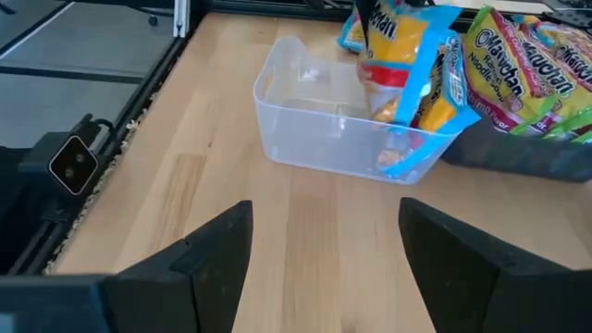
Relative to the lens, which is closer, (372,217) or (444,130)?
(444,130)

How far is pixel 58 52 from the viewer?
75.93 inches

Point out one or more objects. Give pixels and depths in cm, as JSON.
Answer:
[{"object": "green-and-orange packets", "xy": [531, 64], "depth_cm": 30.8}]

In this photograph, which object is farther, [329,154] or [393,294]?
[329,154]

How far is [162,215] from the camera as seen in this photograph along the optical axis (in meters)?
0.283

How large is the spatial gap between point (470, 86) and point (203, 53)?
0.390 m

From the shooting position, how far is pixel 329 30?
0.564m

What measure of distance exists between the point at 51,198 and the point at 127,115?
137 mm

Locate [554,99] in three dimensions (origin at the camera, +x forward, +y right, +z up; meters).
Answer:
(0.268, 0.233, 0.060)

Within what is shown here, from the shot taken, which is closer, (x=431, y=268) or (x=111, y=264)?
(x=431, y=268)

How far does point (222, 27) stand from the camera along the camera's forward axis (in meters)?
0.549

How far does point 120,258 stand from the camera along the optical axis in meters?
0.253

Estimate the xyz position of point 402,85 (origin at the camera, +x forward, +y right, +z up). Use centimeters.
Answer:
(27.6, 9.8, 7.4)

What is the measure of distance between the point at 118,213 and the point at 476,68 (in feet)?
1.317

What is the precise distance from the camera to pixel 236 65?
46.6cm

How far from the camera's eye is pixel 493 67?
31.3cm

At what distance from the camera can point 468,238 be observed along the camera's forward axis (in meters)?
0.073

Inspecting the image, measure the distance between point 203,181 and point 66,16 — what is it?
281.1cm
